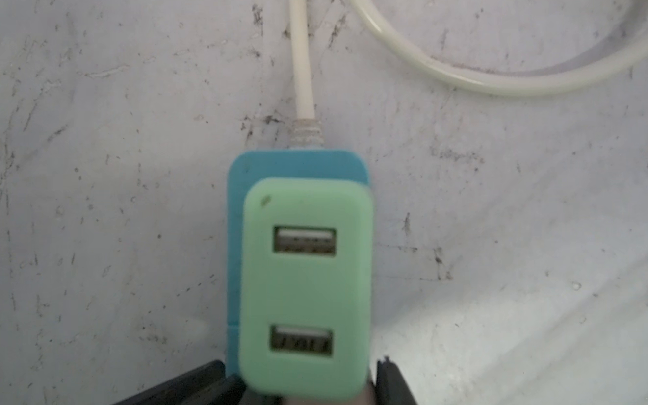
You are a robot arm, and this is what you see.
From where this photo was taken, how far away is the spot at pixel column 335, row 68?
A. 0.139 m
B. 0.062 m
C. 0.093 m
A

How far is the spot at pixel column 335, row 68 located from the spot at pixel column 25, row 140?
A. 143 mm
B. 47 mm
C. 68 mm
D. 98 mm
A

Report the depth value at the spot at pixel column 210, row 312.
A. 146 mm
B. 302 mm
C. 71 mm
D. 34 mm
A

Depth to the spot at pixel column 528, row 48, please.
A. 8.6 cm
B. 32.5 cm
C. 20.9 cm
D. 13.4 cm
D

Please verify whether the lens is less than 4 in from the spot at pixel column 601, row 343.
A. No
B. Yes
A

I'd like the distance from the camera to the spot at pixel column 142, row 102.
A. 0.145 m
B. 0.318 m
A

